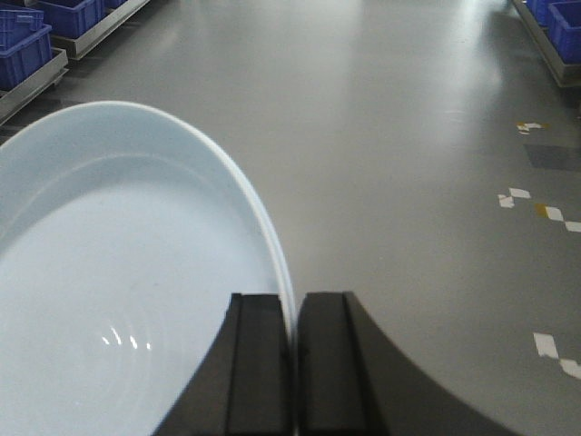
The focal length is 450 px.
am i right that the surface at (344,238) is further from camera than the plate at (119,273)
yes
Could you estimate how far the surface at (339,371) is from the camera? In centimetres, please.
It's 8.6 centimetres away.
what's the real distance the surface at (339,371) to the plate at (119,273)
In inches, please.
Around 4.1 inches.
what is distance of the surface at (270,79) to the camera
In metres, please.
The camera is 2.370 metres from the surface at (270,79).
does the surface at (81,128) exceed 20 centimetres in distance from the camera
no
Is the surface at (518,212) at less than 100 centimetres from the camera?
no
